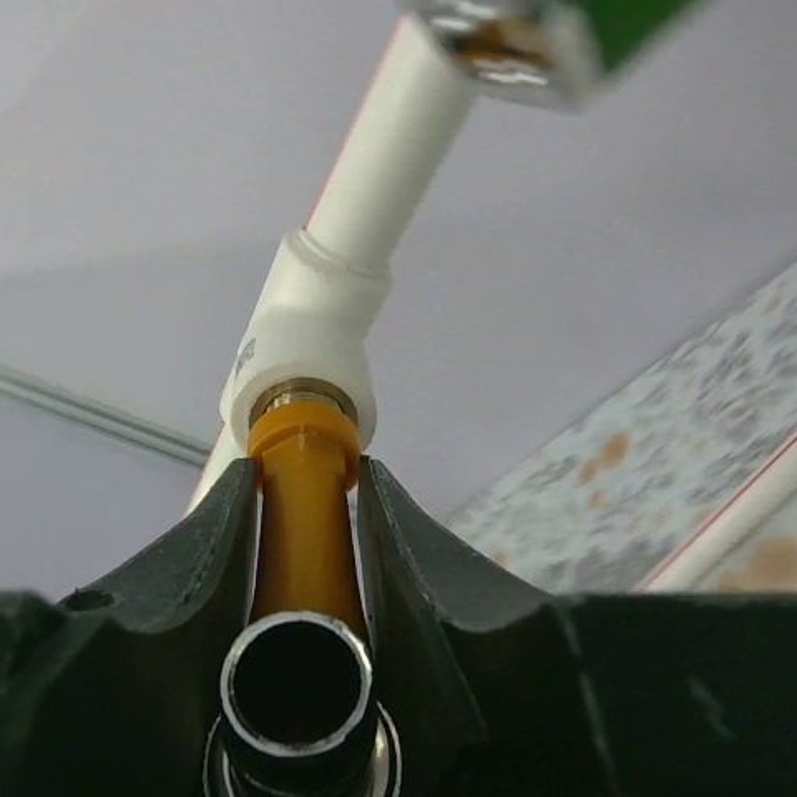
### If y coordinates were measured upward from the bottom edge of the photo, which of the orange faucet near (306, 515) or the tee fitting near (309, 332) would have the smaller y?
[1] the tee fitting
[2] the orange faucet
2

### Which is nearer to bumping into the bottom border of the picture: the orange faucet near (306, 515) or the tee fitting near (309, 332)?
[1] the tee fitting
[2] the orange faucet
2

